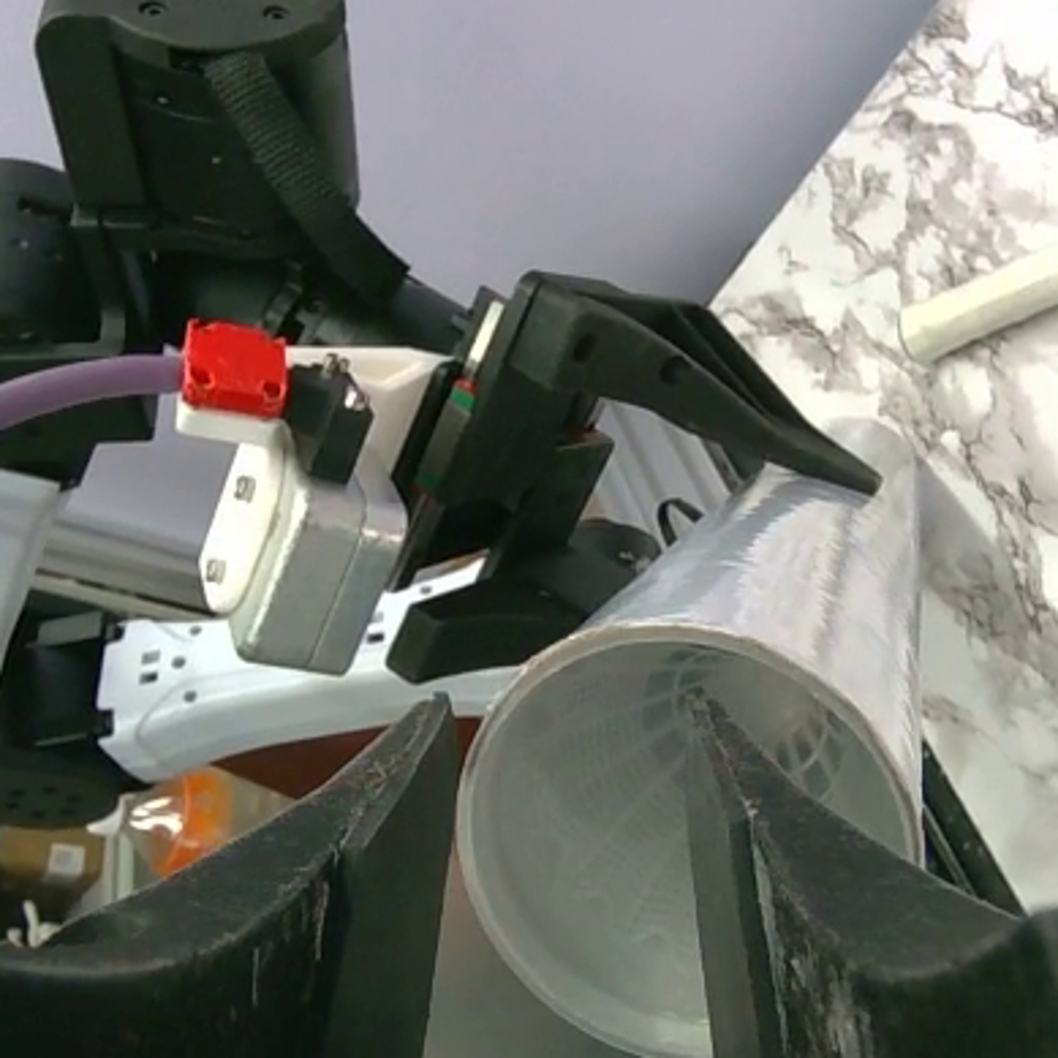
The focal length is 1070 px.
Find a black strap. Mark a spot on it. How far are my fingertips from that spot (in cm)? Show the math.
Where the fingertips would meet: pixel (569, 726), depth: about 14.9 cm
Black strap: pixel (284, 150), depth: about 25.3 cm
Ahead = object depth - fingertip depth = 25.3 - 14.9 = 10.4 cm
Right of the fingertips: about -7.3 cm
Down from the fingertips: about -12.3 cm
Distance = sqrt(ahead^2 + right^2 + down^2) = sqrt(10.4^2 + (-7.3)^2 + (-12.3)^2) = 17.7 cm
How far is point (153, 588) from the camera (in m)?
0.730
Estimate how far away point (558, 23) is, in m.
0.589
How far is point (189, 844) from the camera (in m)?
0.791
